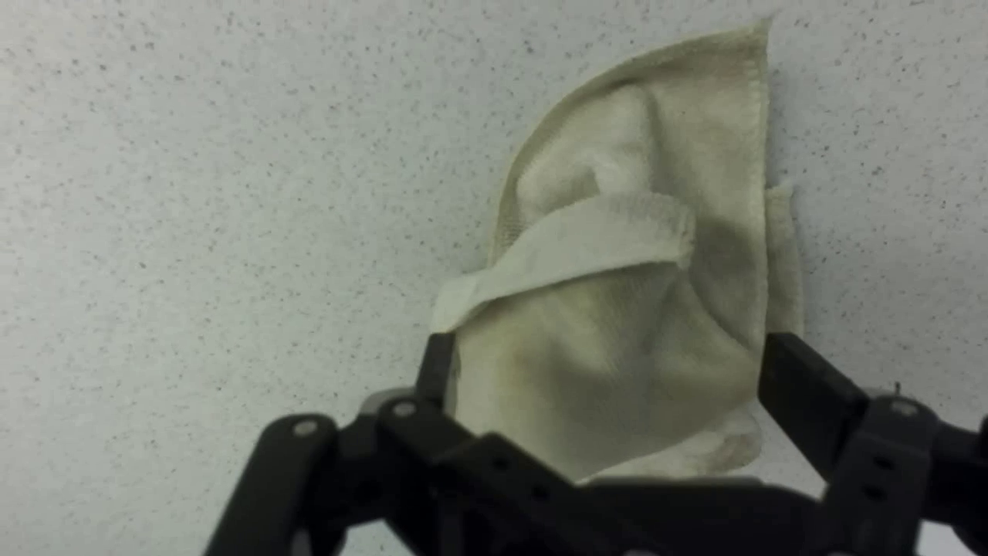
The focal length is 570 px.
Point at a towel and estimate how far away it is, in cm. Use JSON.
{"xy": [626, 300], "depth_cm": 18.3}
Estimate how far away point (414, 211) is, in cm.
23.6
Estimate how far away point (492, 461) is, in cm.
9.2
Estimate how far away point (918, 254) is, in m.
0.242
